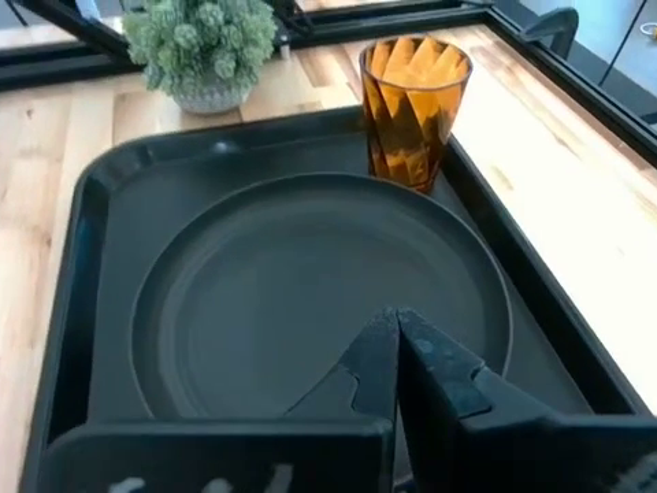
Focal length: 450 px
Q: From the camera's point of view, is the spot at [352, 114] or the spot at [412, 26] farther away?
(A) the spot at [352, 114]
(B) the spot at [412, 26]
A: B
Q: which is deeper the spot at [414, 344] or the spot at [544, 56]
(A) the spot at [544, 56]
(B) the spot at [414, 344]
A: A
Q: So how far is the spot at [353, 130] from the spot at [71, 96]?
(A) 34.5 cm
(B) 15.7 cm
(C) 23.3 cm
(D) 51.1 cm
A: A
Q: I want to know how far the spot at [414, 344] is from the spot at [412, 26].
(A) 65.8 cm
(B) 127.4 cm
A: A
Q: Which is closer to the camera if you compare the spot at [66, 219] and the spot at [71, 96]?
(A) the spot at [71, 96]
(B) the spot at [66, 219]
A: B
